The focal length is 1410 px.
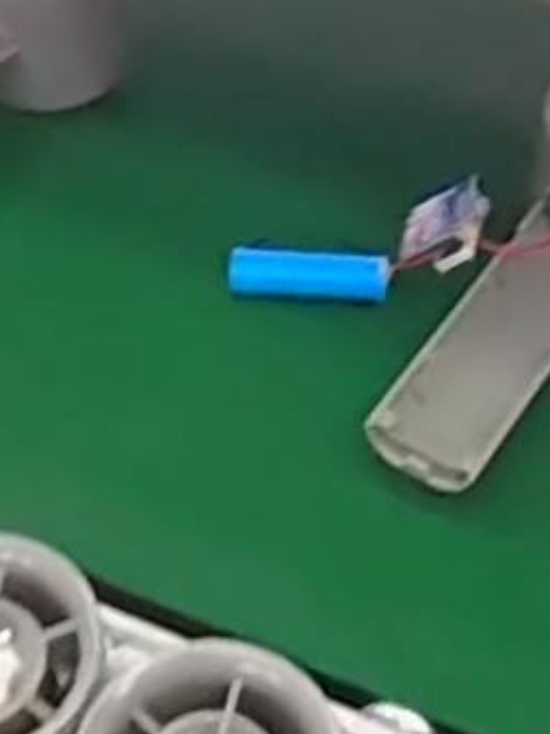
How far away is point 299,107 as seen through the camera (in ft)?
1.872

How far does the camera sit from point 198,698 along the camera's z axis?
1.024ft

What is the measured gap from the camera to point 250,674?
0.312 m

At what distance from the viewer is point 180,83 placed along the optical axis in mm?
559

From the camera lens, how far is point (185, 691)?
0.312 m

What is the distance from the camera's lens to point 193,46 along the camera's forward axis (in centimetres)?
55.6

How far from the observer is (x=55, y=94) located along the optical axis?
50.0cm

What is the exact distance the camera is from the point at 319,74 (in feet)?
1.854

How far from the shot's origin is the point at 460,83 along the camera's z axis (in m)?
0.566
